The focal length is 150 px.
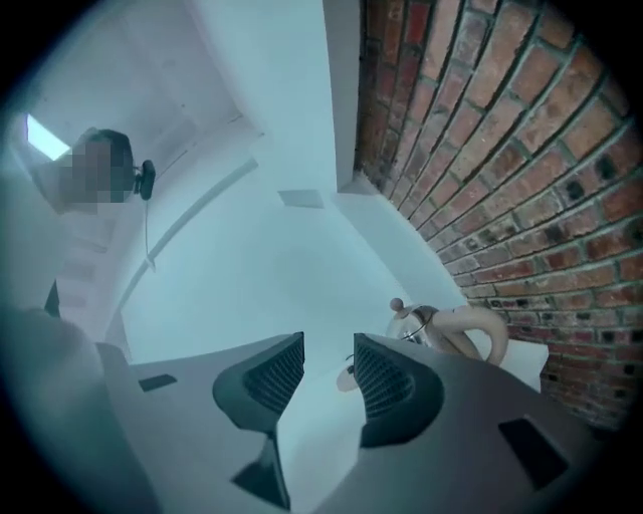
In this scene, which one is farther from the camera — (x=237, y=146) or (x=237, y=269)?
(x=237, y=146)

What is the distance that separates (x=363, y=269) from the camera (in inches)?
28.20

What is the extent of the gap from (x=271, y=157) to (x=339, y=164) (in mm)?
511

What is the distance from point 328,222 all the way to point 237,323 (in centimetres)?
73.8

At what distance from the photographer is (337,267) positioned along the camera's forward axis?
735mm

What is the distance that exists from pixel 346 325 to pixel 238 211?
0.931 metres

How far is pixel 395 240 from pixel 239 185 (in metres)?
1.063

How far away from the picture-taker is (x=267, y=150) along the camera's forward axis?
799mm

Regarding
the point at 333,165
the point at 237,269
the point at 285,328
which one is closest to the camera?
the point at 333,165

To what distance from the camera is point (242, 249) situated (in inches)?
32.30

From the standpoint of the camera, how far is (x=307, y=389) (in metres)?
0.547

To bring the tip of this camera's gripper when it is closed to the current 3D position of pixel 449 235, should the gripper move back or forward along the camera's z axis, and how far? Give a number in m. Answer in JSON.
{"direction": "forward", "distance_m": 0.300}

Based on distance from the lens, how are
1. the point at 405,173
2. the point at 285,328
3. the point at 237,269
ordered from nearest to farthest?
the point at 405,173
the point at 285,328
the point at 237,269

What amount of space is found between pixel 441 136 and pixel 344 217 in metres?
0.455

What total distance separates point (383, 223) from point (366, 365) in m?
0.601

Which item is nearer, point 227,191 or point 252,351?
point 252,351

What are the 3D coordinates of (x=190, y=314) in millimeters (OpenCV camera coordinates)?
(-845, 368, 751)

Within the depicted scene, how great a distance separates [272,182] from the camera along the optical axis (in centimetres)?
72.6

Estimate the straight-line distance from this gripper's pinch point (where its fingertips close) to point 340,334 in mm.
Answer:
641

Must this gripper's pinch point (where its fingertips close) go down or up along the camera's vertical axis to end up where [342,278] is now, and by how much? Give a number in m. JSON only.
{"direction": "down", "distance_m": 0.050}

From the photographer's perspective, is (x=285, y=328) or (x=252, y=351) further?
(x=285, y=328)

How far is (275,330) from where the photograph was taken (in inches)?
27.32

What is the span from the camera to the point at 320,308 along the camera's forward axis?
699 mm

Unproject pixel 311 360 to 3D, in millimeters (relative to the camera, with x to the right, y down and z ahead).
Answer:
(-51, 497, 642)

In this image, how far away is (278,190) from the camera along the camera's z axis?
70.8 centimetres

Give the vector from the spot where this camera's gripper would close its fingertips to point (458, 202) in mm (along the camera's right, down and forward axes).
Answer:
(375, -202, 207)

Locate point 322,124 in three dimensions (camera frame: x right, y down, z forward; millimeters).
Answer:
(-2, -421, 390)
